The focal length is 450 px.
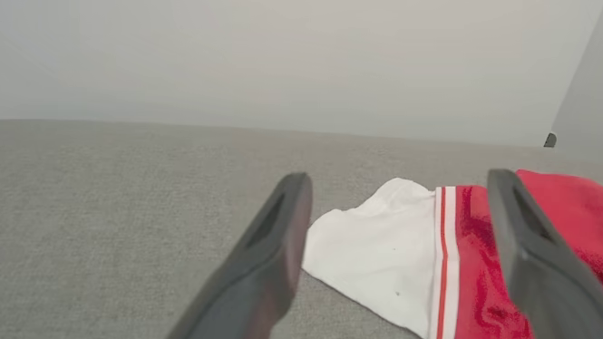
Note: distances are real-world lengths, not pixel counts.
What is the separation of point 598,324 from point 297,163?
369 millimetres

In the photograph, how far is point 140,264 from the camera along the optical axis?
0.329 m

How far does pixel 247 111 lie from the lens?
70.0cm

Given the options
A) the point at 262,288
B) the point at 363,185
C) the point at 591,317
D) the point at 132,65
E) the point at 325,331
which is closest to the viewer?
the point at 591,317

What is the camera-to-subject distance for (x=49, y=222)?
36.2 cm

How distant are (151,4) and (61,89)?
173 millimetres

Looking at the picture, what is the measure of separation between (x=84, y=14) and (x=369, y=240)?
47.8 centimetres

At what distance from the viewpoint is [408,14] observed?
621 millimetres

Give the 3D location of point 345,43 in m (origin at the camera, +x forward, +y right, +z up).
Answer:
(0.643, 0.061, 0.183)

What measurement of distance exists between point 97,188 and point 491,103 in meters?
0.601

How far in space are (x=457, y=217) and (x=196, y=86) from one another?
0.445m

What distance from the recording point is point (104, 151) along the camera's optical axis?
438 mm

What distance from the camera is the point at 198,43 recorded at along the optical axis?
24.85 inches

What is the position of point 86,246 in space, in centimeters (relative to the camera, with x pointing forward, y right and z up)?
(34.3, -14.0, -4.9)

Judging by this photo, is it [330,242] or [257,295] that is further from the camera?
[330,242]

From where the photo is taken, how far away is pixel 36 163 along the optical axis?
0.422m

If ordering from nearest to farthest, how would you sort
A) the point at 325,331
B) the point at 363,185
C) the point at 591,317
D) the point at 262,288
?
the point at 591,317 < the point at 262,288 < the point at 325,331 < the point at 363,185

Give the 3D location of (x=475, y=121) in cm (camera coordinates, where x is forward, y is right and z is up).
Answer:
(74.8, 30.4, 8.1)

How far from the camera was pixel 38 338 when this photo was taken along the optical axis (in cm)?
28.8

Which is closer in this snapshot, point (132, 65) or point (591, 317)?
point (591, 317)

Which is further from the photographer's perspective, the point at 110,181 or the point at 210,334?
the point at 110,181

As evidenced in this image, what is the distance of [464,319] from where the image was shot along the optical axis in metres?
0.279

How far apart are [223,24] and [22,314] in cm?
42.4
